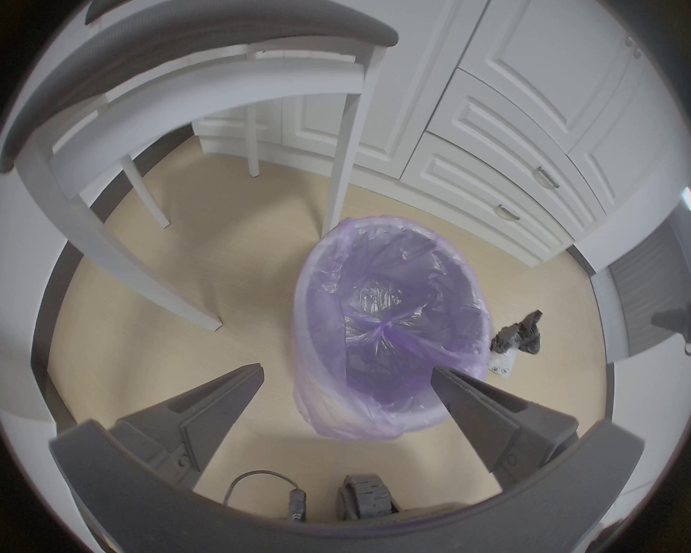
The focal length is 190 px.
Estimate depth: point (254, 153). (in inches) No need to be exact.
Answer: 19 inches
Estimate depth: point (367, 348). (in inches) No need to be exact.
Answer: 10 inches
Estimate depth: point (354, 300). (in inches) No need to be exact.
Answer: 12 inches
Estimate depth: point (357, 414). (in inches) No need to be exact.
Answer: 5 inches
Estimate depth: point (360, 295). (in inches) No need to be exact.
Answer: 12 inches
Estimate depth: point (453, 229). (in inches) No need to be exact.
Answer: 25 inches
